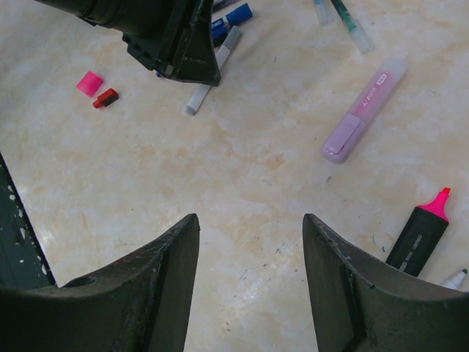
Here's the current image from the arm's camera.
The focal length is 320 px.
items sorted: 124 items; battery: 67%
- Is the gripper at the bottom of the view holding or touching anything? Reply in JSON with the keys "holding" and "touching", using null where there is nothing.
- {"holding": null, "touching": null}
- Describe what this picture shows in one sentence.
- A pair of dark gripper fingers points over a pale, mottled surface scattered with small items, including a light purple stick-shaped object and a black one with a pink tip, while another dark mechanical part reaches in at the top left.
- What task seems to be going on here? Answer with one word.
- Sorting
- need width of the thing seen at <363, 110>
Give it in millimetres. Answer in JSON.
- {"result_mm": 24}
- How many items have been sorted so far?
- So far, 124 items have been sorted.
